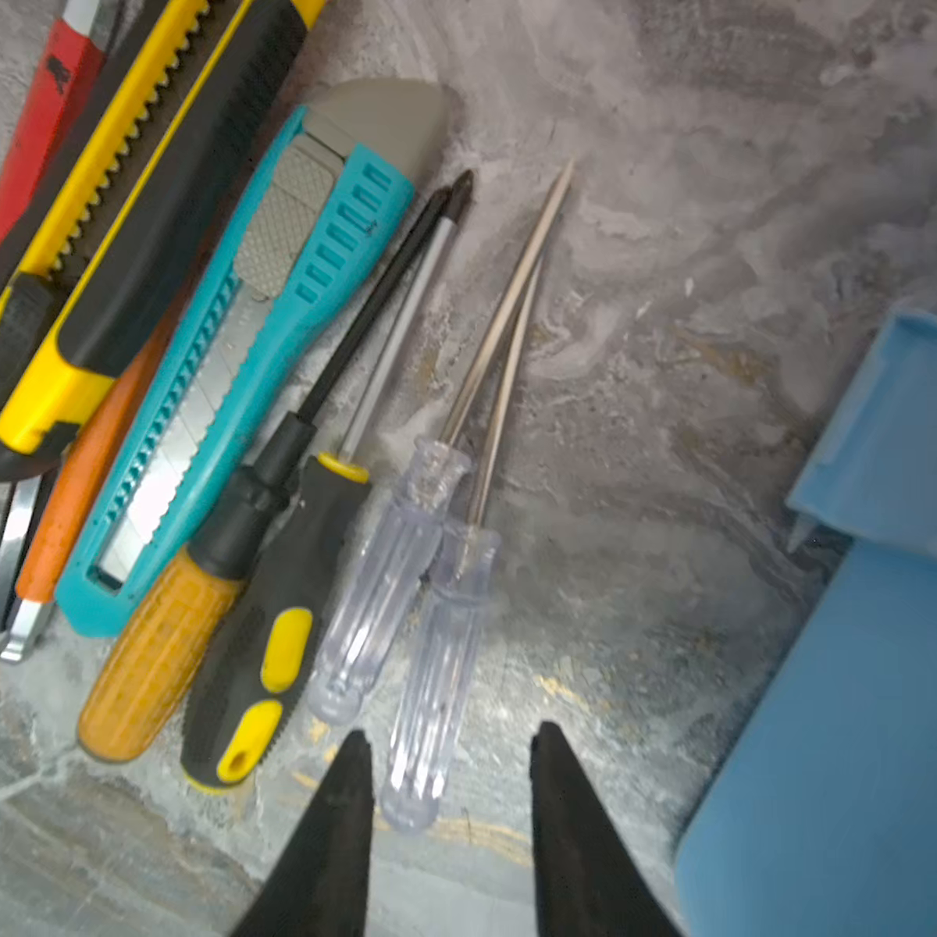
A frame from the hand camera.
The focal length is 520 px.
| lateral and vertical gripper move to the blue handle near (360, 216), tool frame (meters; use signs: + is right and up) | -0.017, 0.080 |
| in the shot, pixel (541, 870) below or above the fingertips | below |
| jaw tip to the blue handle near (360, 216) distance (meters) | 0.111 |
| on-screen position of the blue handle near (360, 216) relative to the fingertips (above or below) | above |
